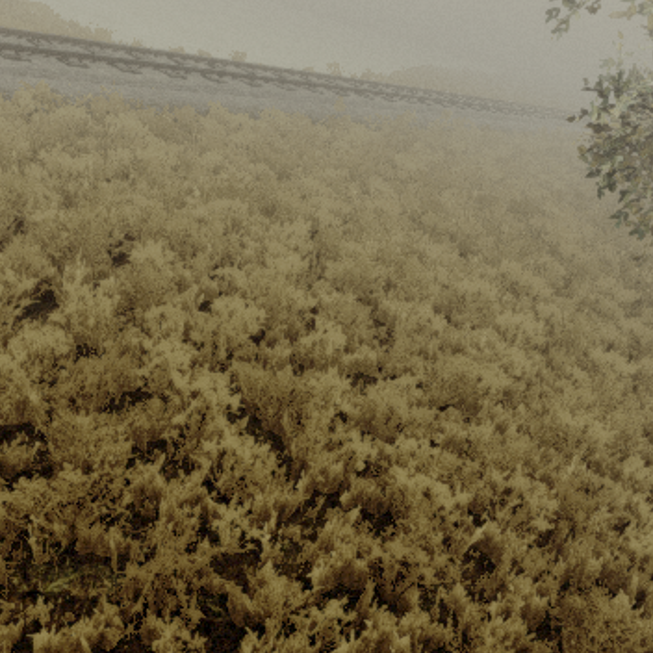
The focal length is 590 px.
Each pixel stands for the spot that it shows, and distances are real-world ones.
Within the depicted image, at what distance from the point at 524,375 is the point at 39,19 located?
17.8 metres

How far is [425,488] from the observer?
15.5 feet

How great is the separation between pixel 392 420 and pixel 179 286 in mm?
3150

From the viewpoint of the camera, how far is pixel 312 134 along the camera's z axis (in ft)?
45.3

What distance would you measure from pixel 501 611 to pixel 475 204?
10215 mm

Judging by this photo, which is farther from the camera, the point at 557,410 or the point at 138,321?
the point at 138,321

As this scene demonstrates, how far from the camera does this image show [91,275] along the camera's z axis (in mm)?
6924

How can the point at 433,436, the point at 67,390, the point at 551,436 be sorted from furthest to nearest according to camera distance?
the point at 551,436, the point at 433,436, the point at 67,390

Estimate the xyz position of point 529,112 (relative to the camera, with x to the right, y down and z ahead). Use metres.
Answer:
(10.23, -10.81, 28.42)

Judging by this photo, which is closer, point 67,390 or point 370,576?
point 370,576

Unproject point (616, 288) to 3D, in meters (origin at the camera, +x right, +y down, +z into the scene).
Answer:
(5.02, -0.68, 9.89)

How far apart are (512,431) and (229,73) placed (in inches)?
533

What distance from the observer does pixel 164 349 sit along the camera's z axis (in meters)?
5.41

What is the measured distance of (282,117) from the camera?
1427 cm

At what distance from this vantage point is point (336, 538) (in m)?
4.48

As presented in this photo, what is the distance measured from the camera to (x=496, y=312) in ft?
26.0

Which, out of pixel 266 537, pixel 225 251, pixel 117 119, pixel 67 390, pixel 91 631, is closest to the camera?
pixel 91 631

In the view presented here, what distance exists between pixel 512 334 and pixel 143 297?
15.1 ft

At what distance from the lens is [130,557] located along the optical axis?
426 cm

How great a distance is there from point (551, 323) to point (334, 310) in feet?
12.0

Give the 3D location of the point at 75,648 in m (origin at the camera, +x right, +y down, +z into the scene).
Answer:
(-1.42, 1.81, 3.64)

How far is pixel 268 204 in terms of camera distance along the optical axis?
32.6 feet

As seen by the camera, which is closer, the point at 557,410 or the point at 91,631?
the point at 91,631
